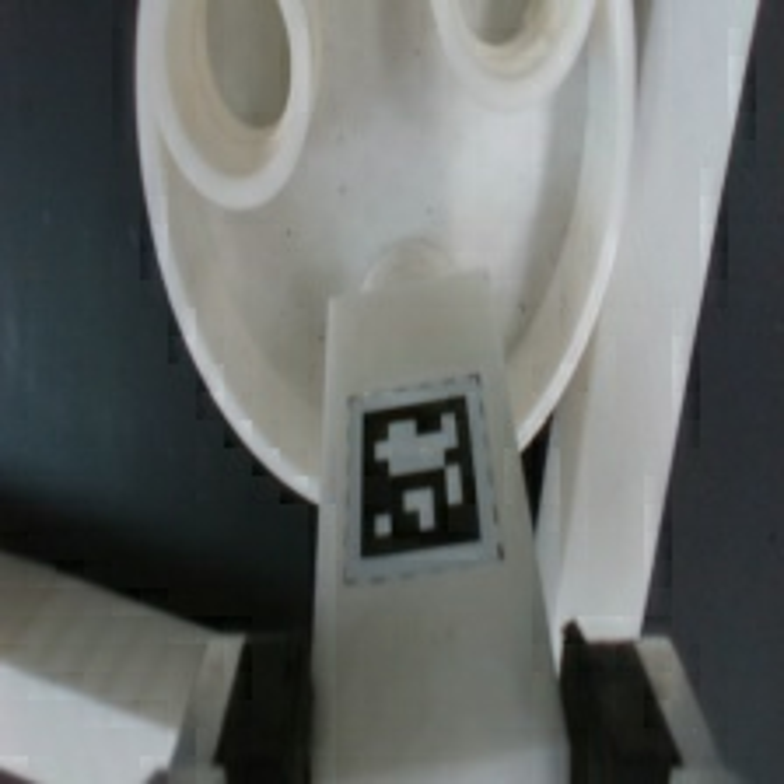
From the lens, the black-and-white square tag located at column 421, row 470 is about 8.4 cm away.
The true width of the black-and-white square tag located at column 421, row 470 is 2.1 cm.
